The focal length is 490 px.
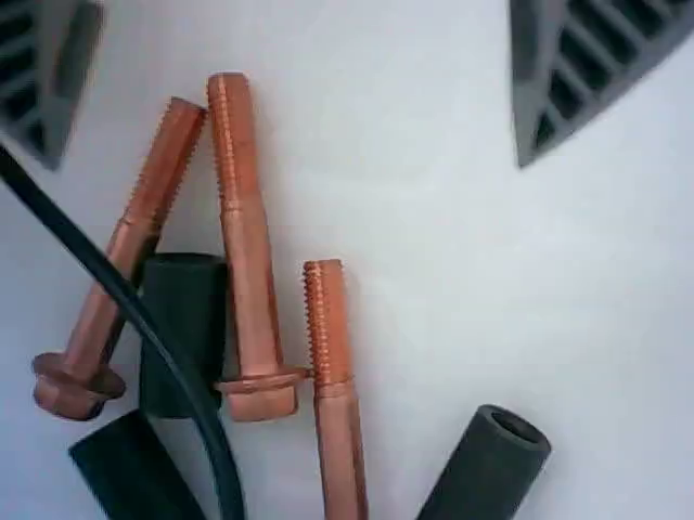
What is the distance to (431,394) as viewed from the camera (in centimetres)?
14.9

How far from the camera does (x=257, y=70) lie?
0.145 meters

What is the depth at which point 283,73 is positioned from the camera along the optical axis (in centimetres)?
14.5

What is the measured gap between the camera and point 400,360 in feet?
0.487

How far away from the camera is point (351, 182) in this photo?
14.7 centimetres

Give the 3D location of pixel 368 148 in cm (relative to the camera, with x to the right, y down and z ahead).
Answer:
(1.0, -3.1, 14.7)

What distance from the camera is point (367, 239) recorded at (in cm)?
14.7

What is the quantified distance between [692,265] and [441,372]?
8.3 cm

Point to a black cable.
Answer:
[45, 205]

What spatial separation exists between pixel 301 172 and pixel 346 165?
1.3cm

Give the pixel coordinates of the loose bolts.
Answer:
(244, 248)

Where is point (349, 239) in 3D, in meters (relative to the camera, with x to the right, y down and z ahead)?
(0.004, -0.004, 0.147)

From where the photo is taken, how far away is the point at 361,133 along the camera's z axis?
147 millimetres

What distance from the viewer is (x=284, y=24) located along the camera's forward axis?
14.6 centimetres
